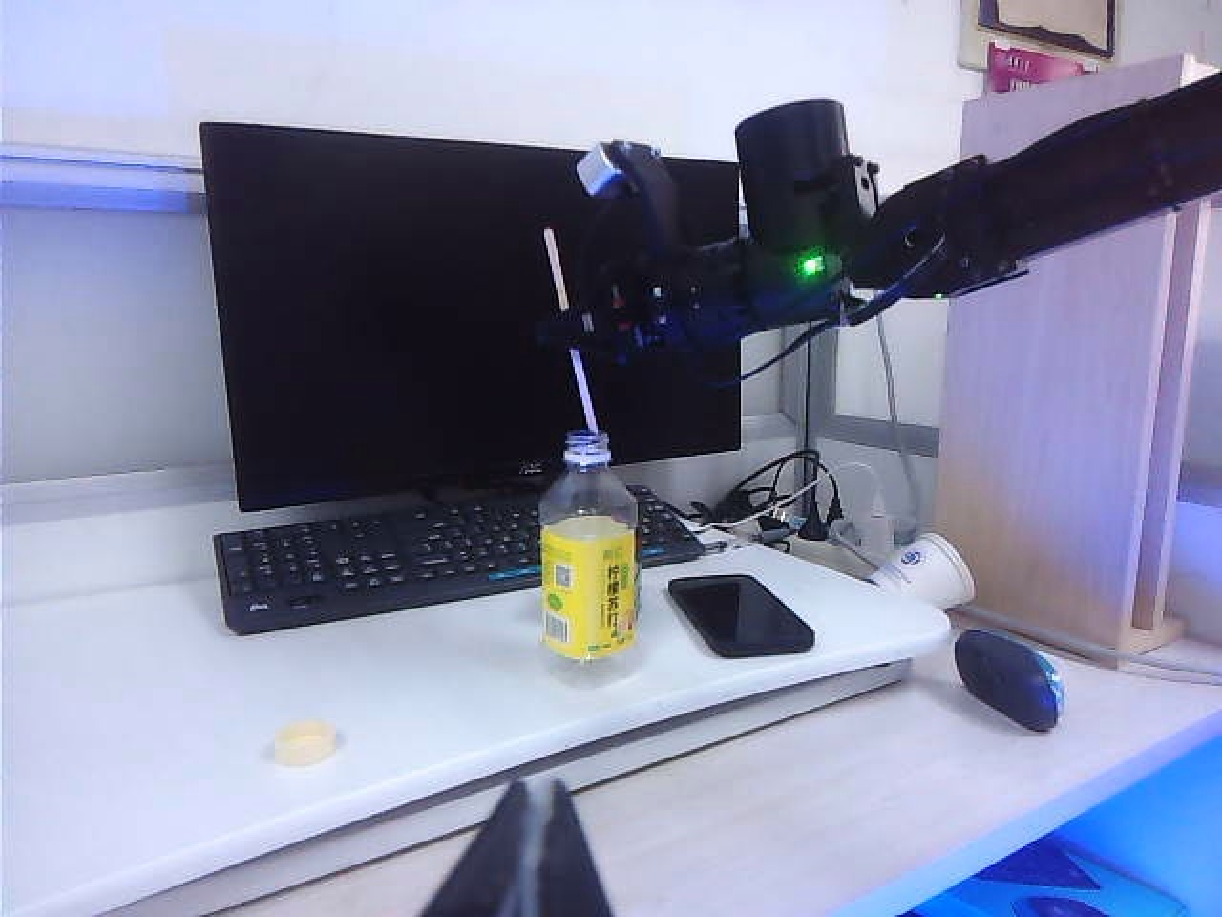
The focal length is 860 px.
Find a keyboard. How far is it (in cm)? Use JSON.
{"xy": [422, 554], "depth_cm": 79.8}
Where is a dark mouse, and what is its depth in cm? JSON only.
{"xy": [1003, 673], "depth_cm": 66.8}
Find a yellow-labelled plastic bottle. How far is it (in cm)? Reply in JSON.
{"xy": [587, 511], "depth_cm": 58.2}
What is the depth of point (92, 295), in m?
0.776
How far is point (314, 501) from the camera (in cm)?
79.9
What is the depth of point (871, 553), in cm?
96.9
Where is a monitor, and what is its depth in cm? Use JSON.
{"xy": [384, 276], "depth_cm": 79.6}
